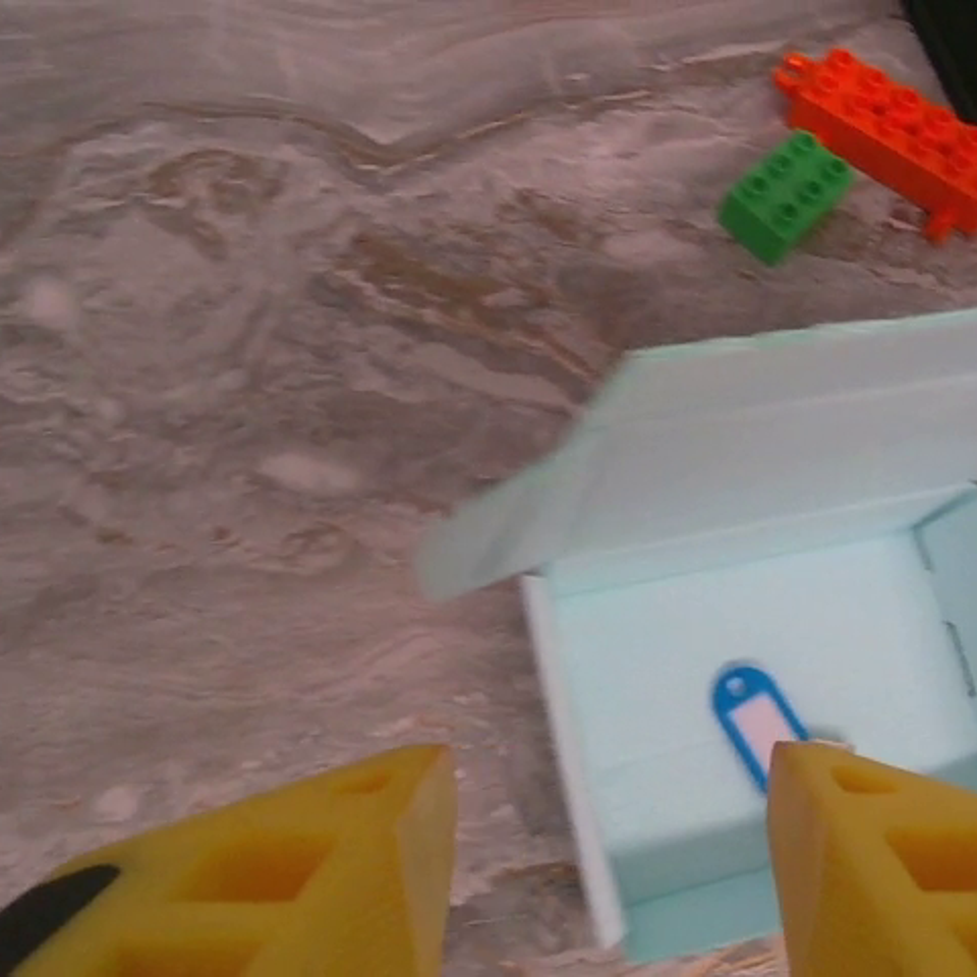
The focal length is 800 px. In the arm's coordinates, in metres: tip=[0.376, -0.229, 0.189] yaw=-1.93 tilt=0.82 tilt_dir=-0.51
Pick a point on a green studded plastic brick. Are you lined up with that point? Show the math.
Green studded plastic brick: at (798, 182)
Where the gripper would land if it went straight down: (527, 792)
Error right in the image: about 0.099 m
Error up in the image: about 0.226 m
Image right, in the arm's axes = (cos(yaw), sin(yaw)) = (cos(-1.93), sin(-1.93)) = (-0.352, -0.936)
Image up, in the arm's axes = (-sin(yaw), cos(yaw)) = (0.936, -0.352)
Move = error right * image right + error up * image up = 0.099 * (-0.352, -0.936) + 0.226 * (0.936, -0.352) = (0.177, -0.172) m
Goal = tip + move = (0.376, -0.229) + (0.177, -0.172) = (0.553, -0.401) m
Distance to move = sqrt(0.177^2 + (-0.172)^2) = 0.247 m
Lined up (within 0.02 m)? 0.247 >= 0.02, so no
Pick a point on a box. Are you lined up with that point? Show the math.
Box: at (825, 568)
Where the gripper would land if it went straight down: (527, 792)
Error right in the image: about 0.104 m
Error up in the image: about 0.075 m
Image right, in the arm's axes = (cos(yaw), sin(yaw)) = (cos(-1.93), sin(-1.93)) = (-0.352, -0.936)
Image up, in the arm's axes = (-sin(yaw), cos(yaw)) = (0.936, -0.352)
Move = error right * image right + error up * image up = 0.104 * (-0.352, -0.936) + 0.075 * (0.936, -0.352) = (0.034, -0.124) m
Goal = tip + move = (0.376, -0.229) + (0.034, -0.124) = (0.410, -0.353) m
Distance to move = sqrt(0.034^2 + (-0.124)^2) = 0.129 m
Lined up (within 0.02 m)? 0.129 >= 0.02, so no
